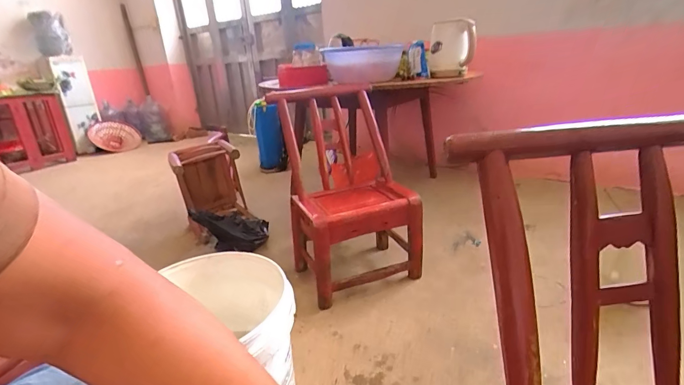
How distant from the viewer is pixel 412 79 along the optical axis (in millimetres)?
1476

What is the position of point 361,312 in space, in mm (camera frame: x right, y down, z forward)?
(60, 373, 1132)

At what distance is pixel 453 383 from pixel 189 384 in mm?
796

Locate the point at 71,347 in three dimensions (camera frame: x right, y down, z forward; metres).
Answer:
(-0.171, 0.098, 0.229)

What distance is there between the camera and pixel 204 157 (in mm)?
1690

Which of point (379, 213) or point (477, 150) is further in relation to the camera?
point (379, 213)

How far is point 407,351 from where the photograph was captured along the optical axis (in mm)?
984

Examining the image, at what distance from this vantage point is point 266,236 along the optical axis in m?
1.516

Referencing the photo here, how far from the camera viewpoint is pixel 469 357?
0.944 m

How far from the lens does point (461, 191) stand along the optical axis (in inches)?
84.67

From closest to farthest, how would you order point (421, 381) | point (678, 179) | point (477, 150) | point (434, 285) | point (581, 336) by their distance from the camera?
1. point (477, 150)
2. point (581, 336)
3. point (421, 381)
4. point (434, 285)
5. point (678, 179)

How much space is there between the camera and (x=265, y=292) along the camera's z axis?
30.21 inches

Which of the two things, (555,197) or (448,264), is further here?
(555,197)

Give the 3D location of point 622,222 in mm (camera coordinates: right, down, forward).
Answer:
(334, 36, 433)

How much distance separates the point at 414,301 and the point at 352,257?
350 millimetres

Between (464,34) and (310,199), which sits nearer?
(310,199)

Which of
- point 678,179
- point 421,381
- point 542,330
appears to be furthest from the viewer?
point 678,179

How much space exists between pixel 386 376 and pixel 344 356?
12.1cm

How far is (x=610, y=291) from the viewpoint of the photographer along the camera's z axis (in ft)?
1.453

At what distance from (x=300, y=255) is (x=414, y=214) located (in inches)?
17.00

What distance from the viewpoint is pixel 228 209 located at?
1.890 meters

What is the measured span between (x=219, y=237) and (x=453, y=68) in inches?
48.62

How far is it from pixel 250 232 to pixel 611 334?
1221 millimetres
